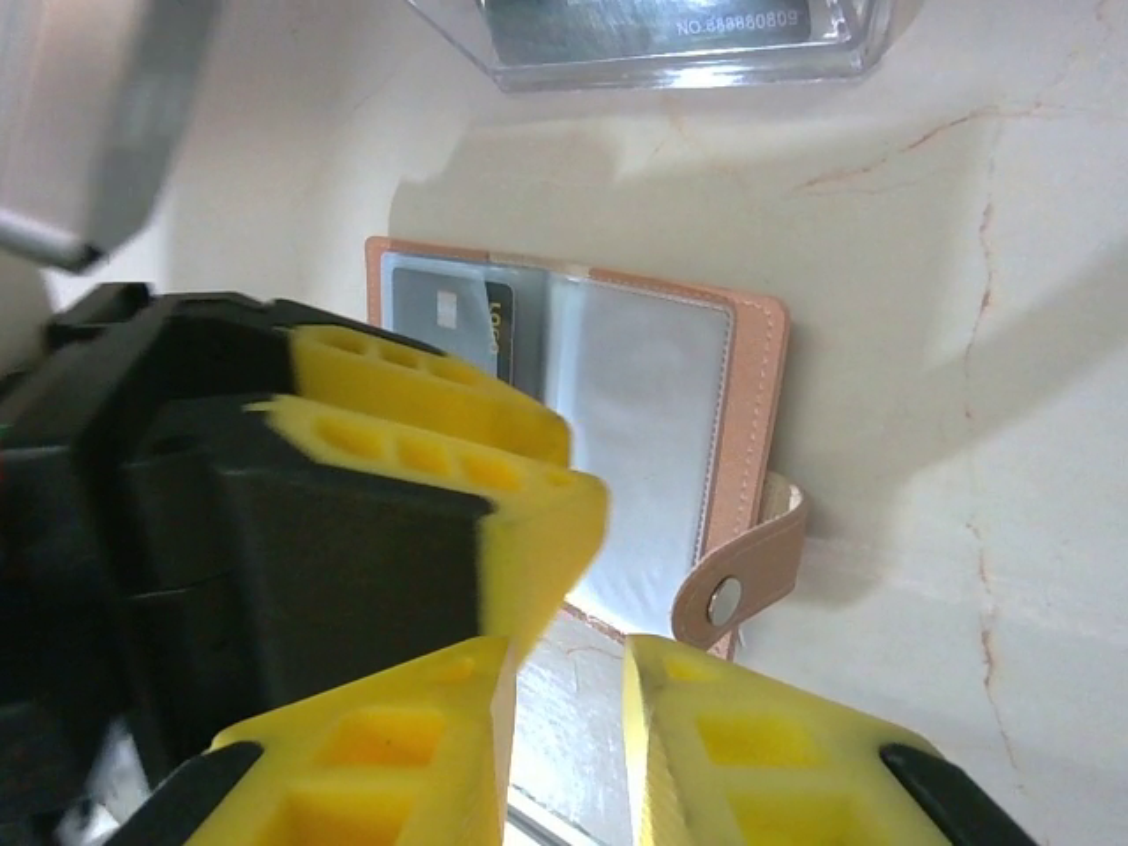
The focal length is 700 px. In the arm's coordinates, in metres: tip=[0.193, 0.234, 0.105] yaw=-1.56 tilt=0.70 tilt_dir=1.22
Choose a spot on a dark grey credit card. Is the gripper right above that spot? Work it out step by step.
Dark grey credit card: at (534, 30)
Spot straight below the gripper: (806, 498)
Offset right in the picture ≈ -0.086 m
Offset up in the picture ≈ 0.115 m
Picture right, in the arm's axes = (cos(yaw), sin(yaw)) = (cos(-1.56), sin(-1.56)) = (0.011, -1.000)
Picture up, in the arm's axes = (-sin(yaw), cos(yaw)) = (1.000, 0.011)
Move = offset right × picture right + offset up × picture up = -0.086 × (0.011, -1.000) + 0.115 × (1.000, 0.011) = (0.114, 0.087) m
Goal = tip + move = (0.193, 0.234) + (0.114, 0.087) = (0.307, 0.321) m
Distance to move = √(0.114² + 0.087²) = 0.143 m
Lined up (within 0.02 m)? 0.143 ≥ 0.02, so no
